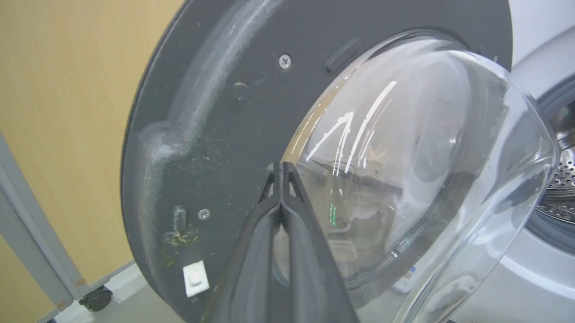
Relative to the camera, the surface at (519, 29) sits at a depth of 285 mm.
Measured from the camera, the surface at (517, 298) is 398 mm away.
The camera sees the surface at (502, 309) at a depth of 422 mm.
